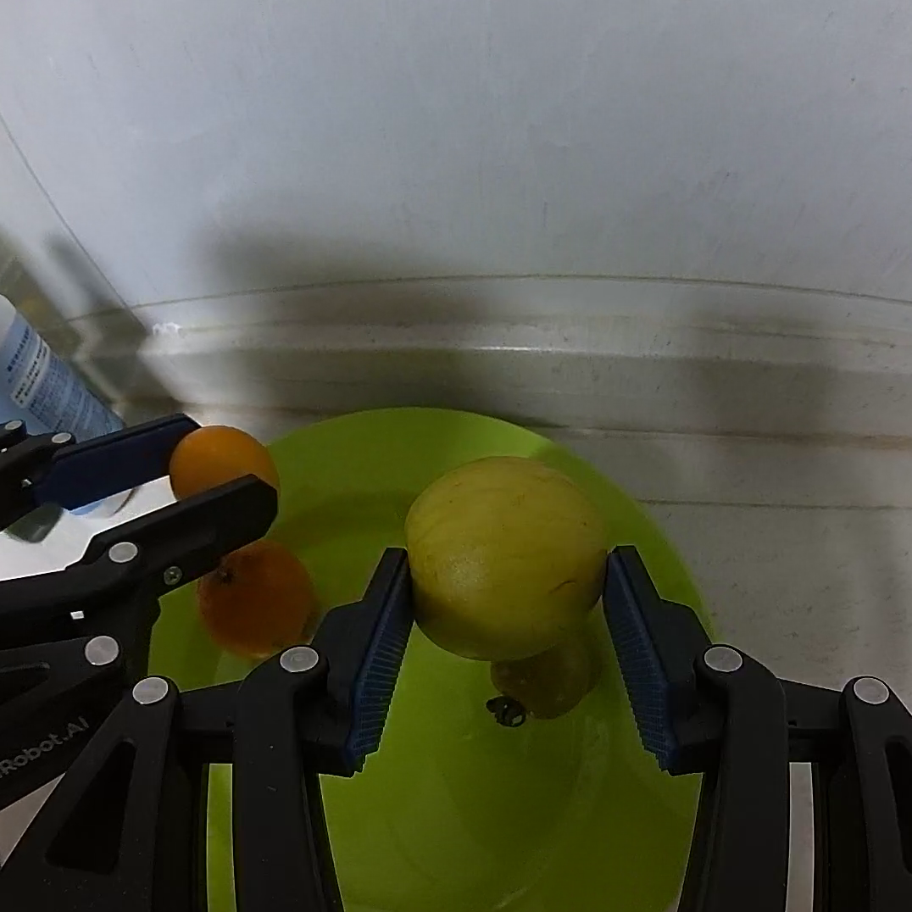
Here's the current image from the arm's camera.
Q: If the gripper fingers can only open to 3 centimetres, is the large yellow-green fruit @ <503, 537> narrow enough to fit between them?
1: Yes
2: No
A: 2
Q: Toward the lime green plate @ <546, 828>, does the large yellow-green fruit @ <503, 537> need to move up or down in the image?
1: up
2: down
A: 2
